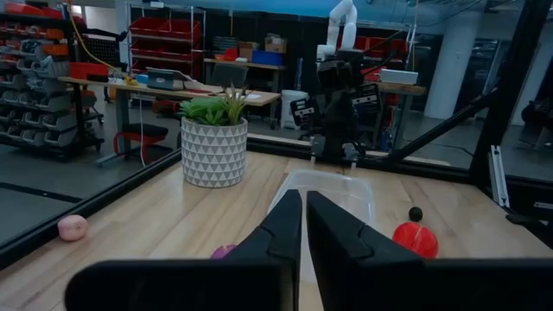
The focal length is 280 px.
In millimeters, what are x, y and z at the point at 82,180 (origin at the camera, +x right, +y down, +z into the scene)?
(-1721, 192, 2434)

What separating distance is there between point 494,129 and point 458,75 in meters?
5.178

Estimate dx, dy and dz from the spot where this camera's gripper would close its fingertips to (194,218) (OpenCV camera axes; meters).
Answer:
(-0.146, 0.079, 0.344)

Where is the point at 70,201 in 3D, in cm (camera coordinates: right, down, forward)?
(-155.8, 32.5, 207.3)

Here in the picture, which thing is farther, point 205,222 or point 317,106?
point 317,106

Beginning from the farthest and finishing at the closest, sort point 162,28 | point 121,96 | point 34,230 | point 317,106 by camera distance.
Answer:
point 162,28 → point 121,96 → point 317,106 → point 34,230

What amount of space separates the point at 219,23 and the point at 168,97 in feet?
10.668

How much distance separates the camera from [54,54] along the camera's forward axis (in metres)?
2.538

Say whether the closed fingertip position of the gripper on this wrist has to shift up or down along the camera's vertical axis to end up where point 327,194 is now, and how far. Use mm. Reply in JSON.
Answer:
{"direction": "down", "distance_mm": 42}

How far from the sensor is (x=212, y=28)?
4991 millimetres

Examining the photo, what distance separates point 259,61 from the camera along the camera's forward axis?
471.3 cm

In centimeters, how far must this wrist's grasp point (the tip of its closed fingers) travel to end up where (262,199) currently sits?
43.8

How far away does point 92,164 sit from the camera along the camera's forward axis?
275.6 cm

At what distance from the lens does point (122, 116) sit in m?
3.032

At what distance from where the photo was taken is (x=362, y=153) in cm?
77.7

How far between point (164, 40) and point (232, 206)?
5302 millimetres

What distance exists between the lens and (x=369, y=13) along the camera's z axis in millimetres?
4674

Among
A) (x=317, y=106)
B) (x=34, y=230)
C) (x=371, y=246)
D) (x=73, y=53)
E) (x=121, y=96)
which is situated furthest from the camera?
(x=121, y=96)

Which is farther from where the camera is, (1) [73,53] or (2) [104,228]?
(1) [73,53]

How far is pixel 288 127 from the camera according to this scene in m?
4.651

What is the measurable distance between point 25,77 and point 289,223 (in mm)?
3709

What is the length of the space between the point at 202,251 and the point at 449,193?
0.582 metres

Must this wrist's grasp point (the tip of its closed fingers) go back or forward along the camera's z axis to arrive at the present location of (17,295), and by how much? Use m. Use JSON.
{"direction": "forward", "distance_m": 0.178}

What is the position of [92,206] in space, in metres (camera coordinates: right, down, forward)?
(-0.293, 0.077, 0.438)

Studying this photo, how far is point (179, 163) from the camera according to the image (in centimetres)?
67.0

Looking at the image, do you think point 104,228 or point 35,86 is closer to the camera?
point 104,228

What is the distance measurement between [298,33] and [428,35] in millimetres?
2294
